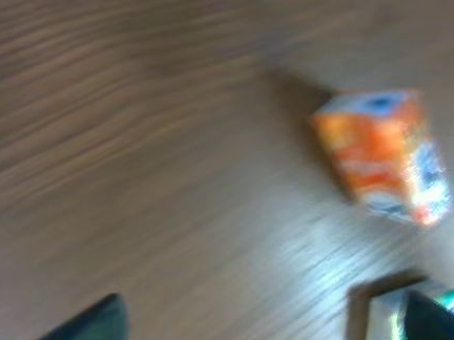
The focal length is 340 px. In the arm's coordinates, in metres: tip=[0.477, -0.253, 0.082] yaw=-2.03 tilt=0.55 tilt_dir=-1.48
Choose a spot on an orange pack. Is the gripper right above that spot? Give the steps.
Orange pack: at (368, 124)
Going straight down, the gripper lands at: (182, 227)
Offset right in the image ≈ 0.083 m
Offset up in the image ≈ 0.052 m
Image right, in the arm's axes = (cos(yaw), sin(yaw)) = (cos(-2.03), sin(-2.03)) = (-0.443, -0.896)
Image up, in the arm's axes = (-sin(yaw), cos(yaw)) = (0.896, -0.443)
Move = offset right · image right + offset up · image up = 0.083 · (-0.443, -0.896) + 0.052 · (0.896, -0.443) = (0.010, -0.097) m
Goal = tip + move = (0.477, -0.253) + (0.010, -0.097) = (0.487, -0.350) m
Length of the move = √(0.010² + (-0.097)²) = 0.098 m
Lined up (within 0.02 m)? 0.098 ≥ 0.02, so no
